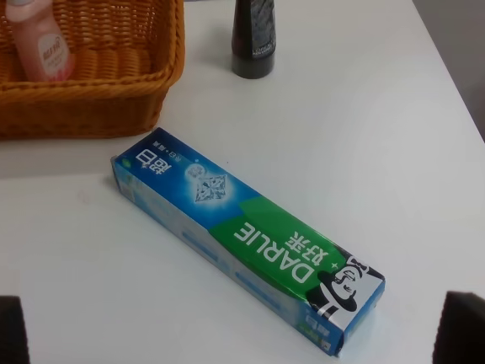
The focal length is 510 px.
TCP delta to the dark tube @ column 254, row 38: 30mm to the right, 33mm up, 441mm forward.
